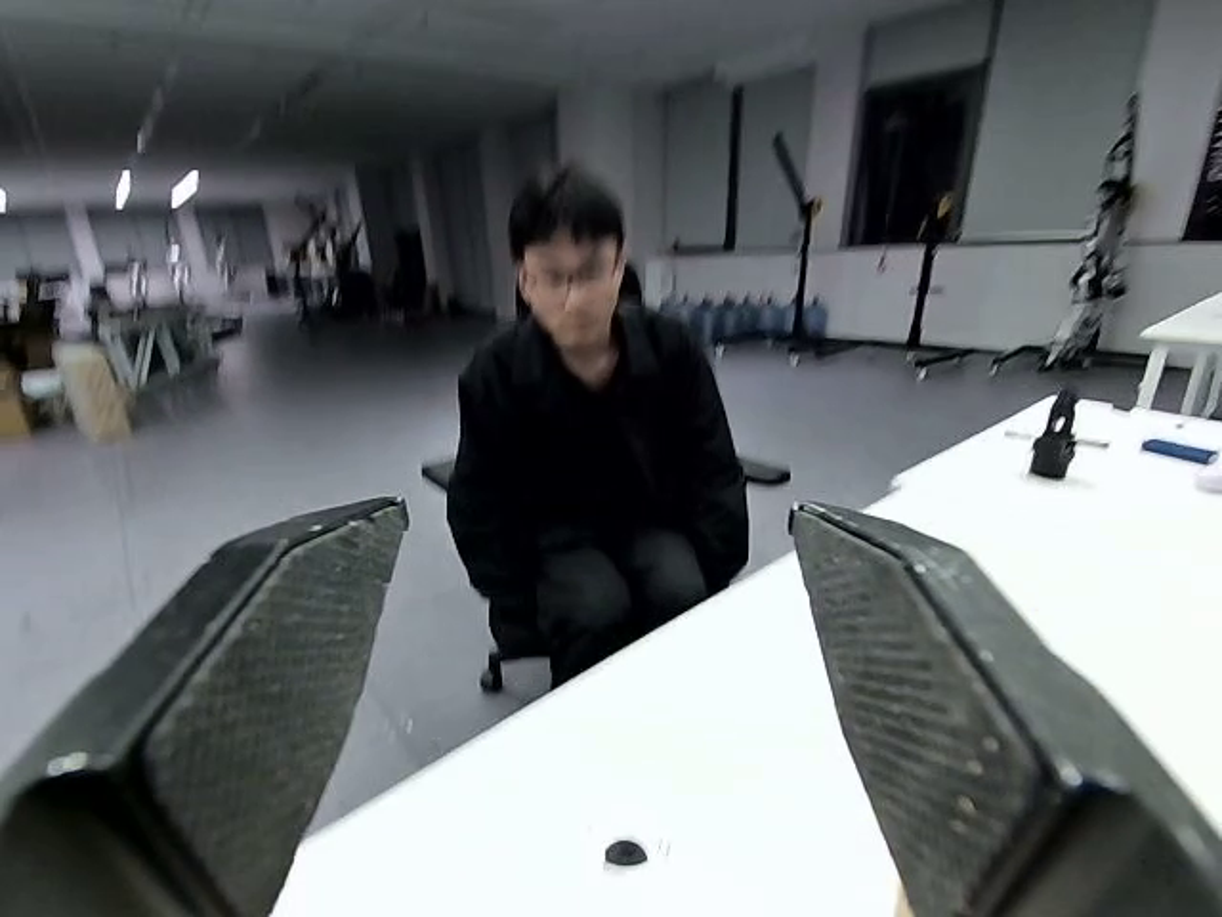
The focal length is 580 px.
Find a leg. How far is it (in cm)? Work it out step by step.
Pixel: (583, 591)
Edge pixels: (539, 622), (630, 601)
Size in the image = √((630 - 539)² + (622 - 601)²) = 93 px
Physical size ≈ 15.4 cm
Distance = focal length · physical size / size in the image = 580 · 15.4 / 93 = 96.0 cm
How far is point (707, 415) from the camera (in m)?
0.944
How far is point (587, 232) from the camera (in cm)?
76.0
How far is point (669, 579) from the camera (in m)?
0.938
